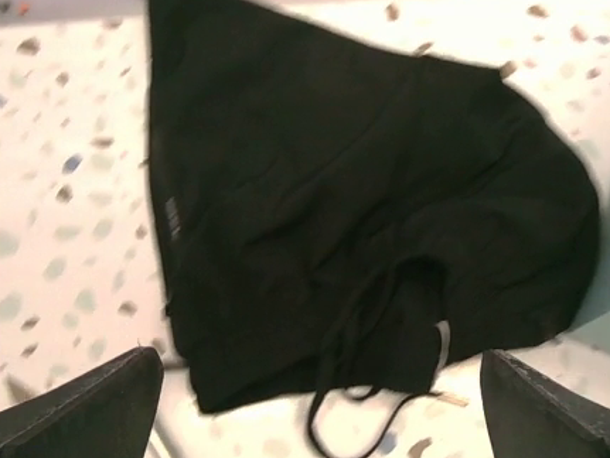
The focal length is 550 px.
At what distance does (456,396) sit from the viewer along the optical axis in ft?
1.209

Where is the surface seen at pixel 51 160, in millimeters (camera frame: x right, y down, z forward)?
(-204, -55, 466)

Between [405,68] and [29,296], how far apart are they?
1.079 ft

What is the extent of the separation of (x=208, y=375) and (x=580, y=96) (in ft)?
1.214

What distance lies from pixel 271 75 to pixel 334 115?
0.230ft

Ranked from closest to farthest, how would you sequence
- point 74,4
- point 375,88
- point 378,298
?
point 378,298
point 375,88
point 74,4

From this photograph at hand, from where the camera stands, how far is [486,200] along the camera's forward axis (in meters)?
0.352

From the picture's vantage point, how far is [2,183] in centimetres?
46.2

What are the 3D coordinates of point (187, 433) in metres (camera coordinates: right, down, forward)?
(-0.080, 0.140, 0.376)

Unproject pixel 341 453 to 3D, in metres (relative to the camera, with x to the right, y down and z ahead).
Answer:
(0.025, 0.151, 0.362)

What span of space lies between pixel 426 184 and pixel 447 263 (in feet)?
0.304

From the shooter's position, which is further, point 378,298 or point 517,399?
point 378,298

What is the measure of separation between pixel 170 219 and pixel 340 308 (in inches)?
5.73

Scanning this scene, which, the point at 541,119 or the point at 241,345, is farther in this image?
the point at 541,119

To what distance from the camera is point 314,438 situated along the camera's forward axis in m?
0.363

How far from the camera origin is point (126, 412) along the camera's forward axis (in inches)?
4.94

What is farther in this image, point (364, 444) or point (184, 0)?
point (184, 0)

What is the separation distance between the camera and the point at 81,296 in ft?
1.379

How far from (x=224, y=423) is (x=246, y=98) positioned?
24.6 cm

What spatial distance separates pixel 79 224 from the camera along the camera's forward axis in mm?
443

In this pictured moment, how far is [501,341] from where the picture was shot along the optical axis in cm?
35.2

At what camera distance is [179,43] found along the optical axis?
0.468m

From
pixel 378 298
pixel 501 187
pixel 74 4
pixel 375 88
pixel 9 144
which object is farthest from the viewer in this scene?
pixel 74 4
